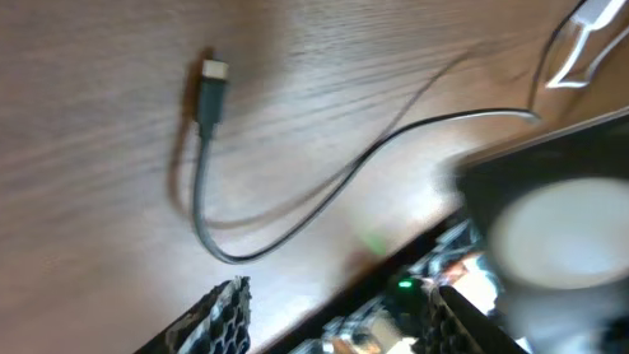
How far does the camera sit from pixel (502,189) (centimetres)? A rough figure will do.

14

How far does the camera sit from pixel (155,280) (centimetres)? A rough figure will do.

23

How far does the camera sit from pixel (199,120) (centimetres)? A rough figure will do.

16

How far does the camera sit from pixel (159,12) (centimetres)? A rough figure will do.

13

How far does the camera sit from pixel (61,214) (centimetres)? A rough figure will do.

16

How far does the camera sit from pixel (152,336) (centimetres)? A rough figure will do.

27

